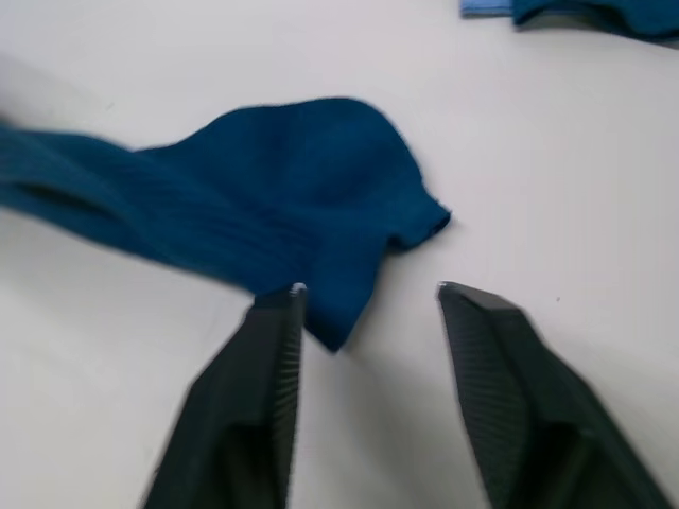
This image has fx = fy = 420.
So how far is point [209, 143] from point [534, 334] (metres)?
0.125
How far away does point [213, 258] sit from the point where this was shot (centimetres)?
12.9
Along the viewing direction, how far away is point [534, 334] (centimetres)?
7.0
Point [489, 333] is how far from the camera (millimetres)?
71
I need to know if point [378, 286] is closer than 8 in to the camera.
Yes.
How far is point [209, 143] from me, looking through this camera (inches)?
5.9
